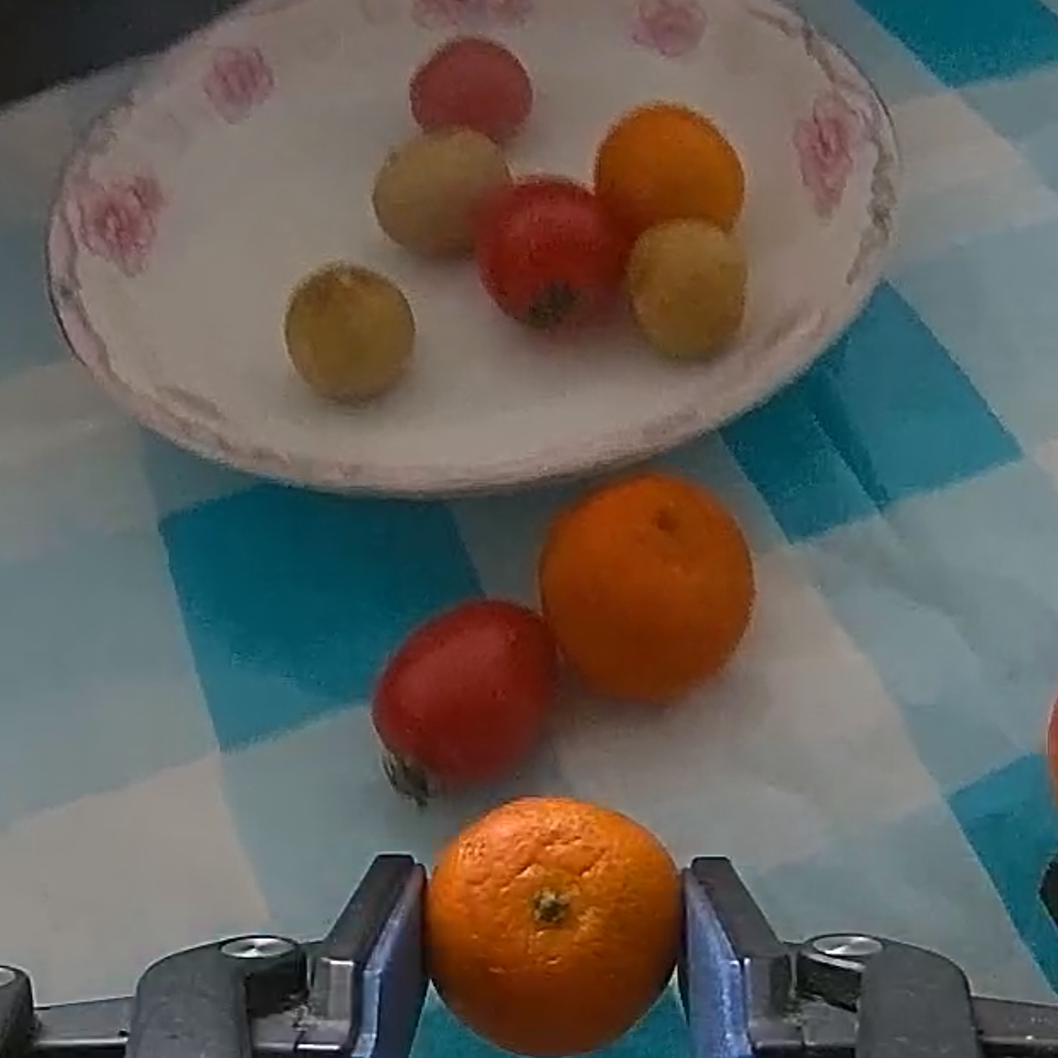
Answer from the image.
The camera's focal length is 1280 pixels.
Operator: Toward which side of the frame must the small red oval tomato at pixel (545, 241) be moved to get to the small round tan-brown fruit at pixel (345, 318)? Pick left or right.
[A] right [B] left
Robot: B
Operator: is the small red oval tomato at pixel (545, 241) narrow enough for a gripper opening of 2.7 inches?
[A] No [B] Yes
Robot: B
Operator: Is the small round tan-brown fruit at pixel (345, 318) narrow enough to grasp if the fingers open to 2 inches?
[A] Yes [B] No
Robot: A
